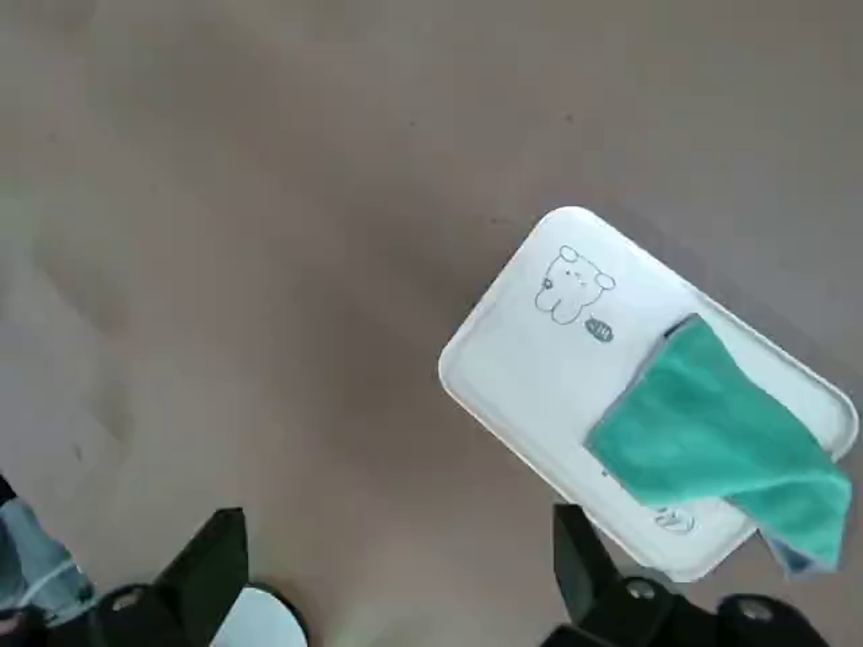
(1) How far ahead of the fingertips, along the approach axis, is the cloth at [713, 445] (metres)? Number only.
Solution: 0.250
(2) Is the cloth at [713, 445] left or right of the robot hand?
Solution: right
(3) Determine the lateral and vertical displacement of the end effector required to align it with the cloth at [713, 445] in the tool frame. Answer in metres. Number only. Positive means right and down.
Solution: 0.230, 0.070
